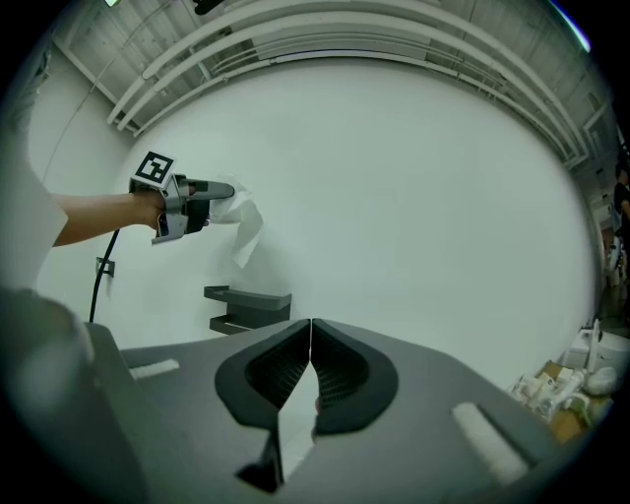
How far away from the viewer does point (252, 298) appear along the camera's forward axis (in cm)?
26.9

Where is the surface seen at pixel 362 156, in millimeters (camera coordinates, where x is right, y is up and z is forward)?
(146, 280, 394)

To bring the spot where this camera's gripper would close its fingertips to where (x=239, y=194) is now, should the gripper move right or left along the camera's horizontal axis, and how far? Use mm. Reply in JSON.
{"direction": "left", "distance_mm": 150}

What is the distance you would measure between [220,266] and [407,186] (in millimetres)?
574

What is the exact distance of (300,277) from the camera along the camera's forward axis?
36.6 centimetres

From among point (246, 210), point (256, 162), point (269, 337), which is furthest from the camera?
point (256, 162)

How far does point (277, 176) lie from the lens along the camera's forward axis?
1.348 feet

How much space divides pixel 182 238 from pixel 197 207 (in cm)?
26.3

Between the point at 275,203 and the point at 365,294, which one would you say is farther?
the point at 275,203

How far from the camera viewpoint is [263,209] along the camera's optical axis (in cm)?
39.6

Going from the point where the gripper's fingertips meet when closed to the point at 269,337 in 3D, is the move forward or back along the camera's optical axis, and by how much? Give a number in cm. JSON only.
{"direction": "back", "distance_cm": 3.0}

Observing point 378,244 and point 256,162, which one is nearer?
point 378,244

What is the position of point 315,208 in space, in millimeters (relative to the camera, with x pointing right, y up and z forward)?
(3, 107, 382)

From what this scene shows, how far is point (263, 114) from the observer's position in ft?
1.614

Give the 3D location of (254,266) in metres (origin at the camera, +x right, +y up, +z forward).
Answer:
(-0.159, -0.046, 0.377)

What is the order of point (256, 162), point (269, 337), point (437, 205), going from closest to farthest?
1. point (269, 337)
2. point (437, 205)
3. point (256, 162)

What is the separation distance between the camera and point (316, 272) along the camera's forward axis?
0.364 meters

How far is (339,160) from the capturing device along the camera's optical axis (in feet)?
1.310

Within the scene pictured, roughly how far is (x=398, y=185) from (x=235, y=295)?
48.9 centimetres

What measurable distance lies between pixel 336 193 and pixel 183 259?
1.734 feet

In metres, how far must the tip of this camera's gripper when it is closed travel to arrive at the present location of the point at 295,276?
0.264

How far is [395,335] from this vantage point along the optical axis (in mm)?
327

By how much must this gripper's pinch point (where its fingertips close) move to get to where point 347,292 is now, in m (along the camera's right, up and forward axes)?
(0.089, -0.055, 0.245)

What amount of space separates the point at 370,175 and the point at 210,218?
0.424m

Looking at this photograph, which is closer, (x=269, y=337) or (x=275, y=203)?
(x=269, y=337)

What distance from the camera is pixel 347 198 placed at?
37.6cm

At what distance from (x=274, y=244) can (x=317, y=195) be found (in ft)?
0.573
